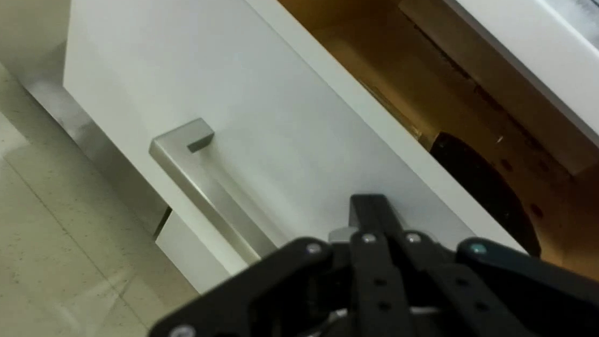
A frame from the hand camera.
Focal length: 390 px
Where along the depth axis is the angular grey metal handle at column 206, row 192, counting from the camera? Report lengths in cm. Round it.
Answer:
18 cm.
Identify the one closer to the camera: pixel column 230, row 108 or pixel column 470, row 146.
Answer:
Pixel column 230, row 108.
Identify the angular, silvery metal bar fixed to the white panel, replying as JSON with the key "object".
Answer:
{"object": "drawer handle"}
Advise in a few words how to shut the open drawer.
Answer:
Push its front gently inward
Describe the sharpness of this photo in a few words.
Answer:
Slightly soft and grainy
